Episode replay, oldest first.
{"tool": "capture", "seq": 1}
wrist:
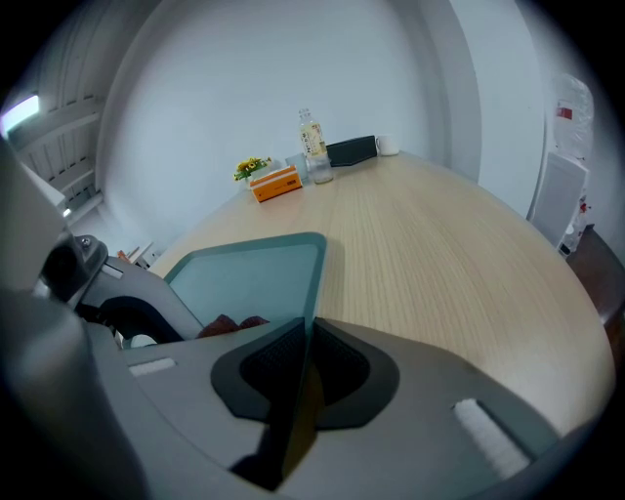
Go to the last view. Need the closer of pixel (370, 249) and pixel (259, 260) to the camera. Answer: Pixel (370, 249).
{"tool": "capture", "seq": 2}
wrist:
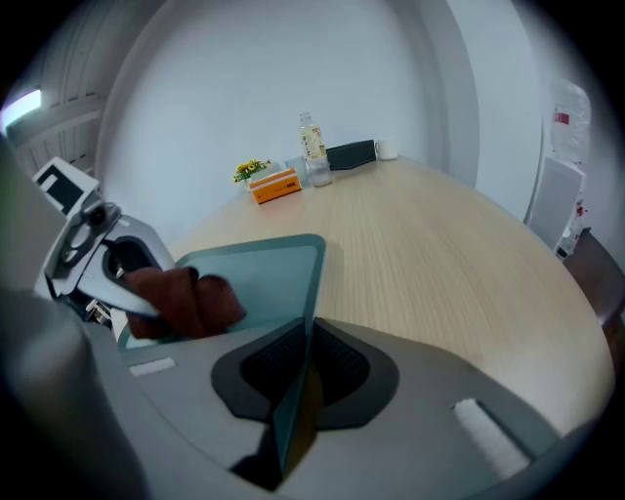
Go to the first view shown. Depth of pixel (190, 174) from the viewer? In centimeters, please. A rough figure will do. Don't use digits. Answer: Ninety-three centimetres.
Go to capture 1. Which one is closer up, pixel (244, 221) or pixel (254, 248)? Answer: Pixel (254, 248).
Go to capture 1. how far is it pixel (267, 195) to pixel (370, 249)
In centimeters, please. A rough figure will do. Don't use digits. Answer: Forty centimetres.
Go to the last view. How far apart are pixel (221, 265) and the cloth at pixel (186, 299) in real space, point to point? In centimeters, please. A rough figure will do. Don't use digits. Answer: Sixteen centimetres.
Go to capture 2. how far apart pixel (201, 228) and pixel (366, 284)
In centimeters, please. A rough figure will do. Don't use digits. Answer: Sixty-three centimetres.
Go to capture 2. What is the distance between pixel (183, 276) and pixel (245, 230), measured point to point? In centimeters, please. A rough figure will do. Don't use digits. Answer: Twenty-four centimetres.
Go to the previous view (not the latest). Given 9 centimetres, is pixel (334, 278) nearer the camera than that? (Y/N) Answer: N.
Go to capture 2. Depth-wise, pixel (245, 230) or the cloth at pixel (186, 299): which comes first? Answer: The cloth at pixel (186, 299).
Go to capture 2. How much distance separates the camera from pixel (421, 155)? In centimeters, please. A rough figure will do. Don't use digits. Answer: Sixty-three centimetres.
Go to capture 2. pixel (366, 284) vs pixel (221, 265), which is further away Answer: Pixel (221, 265).
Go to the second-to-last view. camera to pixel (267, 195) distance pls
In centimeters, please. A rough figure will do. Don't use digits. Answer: Forty-five centimetres.
